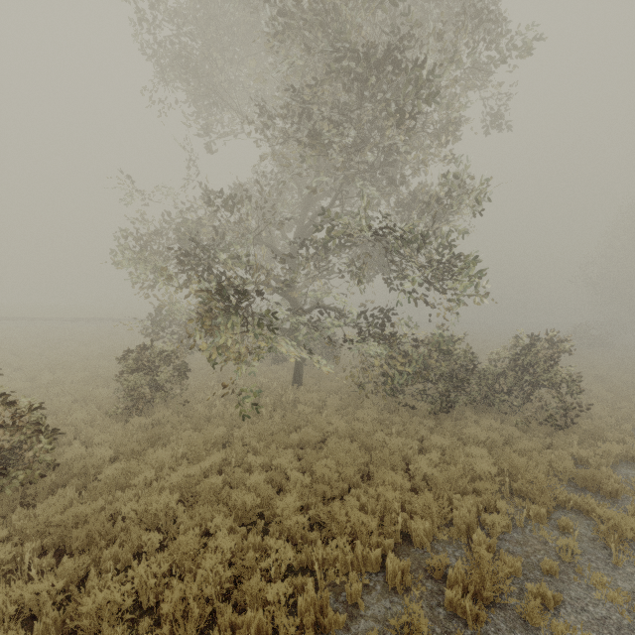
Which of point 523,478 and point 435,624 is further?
point 523,478

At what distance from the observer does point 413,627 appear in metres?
4.08

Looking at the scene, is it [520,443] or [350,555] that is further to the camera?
[520,443]

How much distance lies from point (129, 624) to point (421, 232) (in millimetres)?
8846

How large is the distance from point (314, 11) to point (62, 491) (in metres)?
11.9

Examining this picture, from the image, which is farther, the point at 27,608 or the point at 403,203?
the point at 403,203

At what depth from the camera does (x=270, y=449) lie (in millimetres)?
8562

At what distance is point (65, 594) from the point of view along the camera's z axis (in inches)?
178

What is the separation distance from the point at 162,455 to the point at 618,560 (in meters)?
9.61

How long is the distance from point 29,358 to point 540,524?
22861mm

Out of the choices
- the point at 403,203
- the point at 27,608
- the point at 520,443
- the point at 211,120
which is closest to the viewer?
the point at 27,608

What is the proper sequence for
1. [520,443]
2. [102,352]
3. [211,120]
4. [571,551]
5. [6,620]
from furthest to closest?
1. [102,352]
2. [211,120]
3. [520,443]
4. [571,551]
5. [6,620]

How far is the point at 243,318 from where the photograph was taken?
8516 millimetres

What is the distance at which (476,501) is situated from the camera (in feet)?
22.6

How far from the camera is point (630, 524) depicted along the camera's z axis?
596cm

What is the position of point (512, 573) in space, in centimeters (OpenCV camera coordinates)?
(333, 438, 542)

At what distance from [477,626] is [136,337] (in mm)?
26419

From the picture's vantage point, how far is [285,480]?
24.2ft

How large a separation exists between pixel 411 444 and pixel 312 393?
4.81m

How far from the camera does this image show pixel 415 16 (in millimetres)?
9797

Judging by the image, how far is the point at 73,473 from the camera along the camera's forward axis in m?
7.59

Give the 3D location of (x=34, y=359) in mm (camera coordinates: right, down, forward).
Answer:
(-15376, 2289, 17234)

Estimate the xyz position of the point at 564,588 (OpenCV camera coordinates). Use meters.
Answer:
(4.04, 4.45, 5.21)
